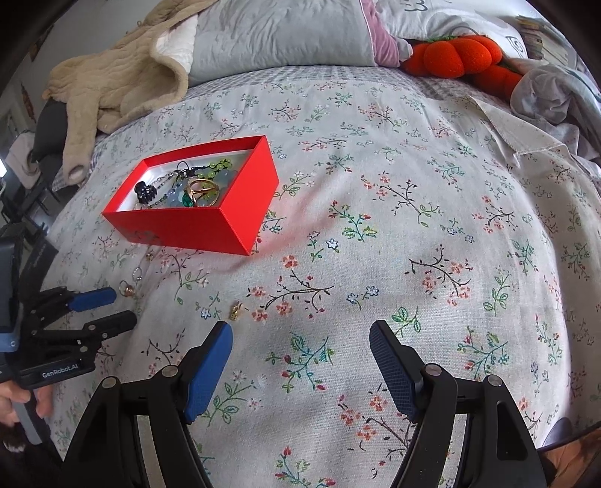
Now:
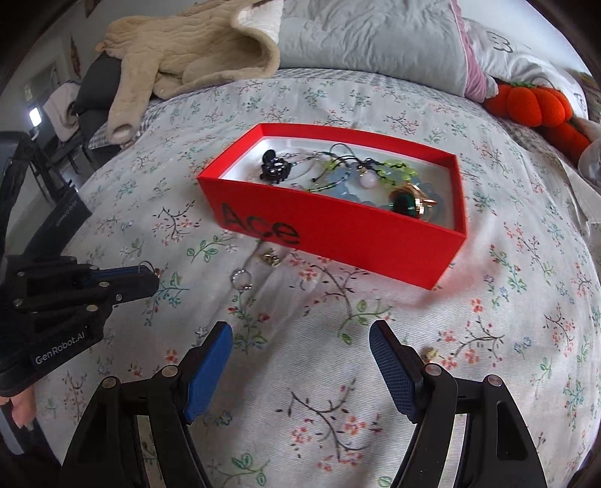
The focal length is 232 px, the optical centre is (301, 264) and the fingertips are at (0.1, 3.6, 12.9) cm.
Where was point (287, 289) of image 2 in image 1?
[154, 275]
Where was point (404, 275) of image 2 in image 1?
[227, 248]
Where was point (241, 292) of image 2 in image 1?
[137, 283]
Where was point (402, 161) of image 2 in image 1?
[227, 157]
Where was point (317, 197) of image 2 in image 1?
[153, 210]
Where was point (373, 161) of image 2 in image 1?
[199, 167]
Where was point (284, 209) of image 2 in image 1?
[146, 222]
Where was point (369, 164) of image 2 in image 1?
[194, 171]
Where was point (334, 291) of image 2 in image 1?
[175, 270]
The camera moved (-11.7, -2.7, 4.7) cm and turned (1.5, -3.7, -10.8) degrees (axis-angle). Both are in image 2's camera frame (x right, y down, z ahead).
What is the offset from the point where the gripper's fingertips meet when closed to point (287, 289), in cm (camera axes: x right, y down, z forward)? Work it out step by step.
Match in image 1: (154, 275)
Lens distortion: too large to triangulate
Depth by eye ≈ 15.0 cm
Right of the camera = (x - centre x) · depth / focal length = (287 - 301) · 15.0 / 232 = -0.9 cm
Down from the camera = (y - centre y) · depth / focal length = (289 - 264) · 15.0 / 232 = 1.6 cm
Offset = (right, down, depth) - fingertips = (-0.9, 1.6, 15.0) - (0.1, 3.6, 12.9) = (-1.0, -2.0, 2.1) cm
Between the fingers? no
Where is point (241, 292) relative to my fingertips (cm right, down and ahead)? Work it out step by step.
Match in image 1: (137, 283)
Lens distortion: too large to triangulate
Depth by eye ≈ 15.8 cm
Right of the camera = (x - centre x) · depth / focal length = (241 - 301) · 15.8 / 232 = -4.1 cm
Down from the camera = (y - centre y) · depth / focal length = (292 - 264) · 15.8 / 232 = 1.9 cm
Offset = (right, down, depth) - fingertips = (-4.1, 1.9, 15.8) - (0.1, 3.6, 12.9) = (-4.2, -1.7, 2.9) cm
Between the fingers? no
